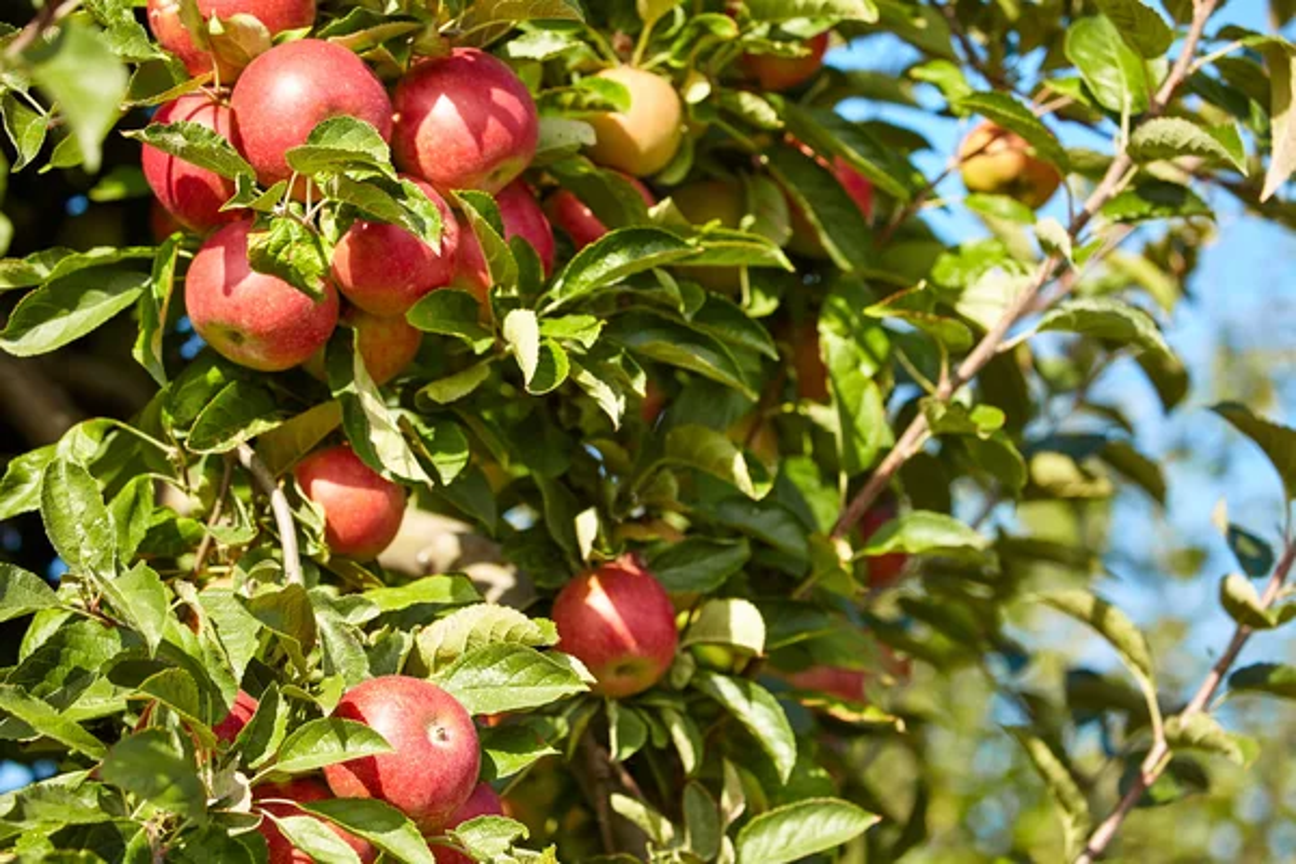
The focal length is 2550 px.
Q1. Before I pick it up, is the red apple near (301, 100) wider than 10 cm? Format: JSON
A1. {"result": false}

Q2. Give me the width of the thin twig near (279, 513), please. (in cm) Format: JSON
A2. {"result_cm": 0.8}

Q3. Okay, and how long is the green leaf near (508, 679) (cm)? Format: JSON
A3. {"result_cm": 6.8}

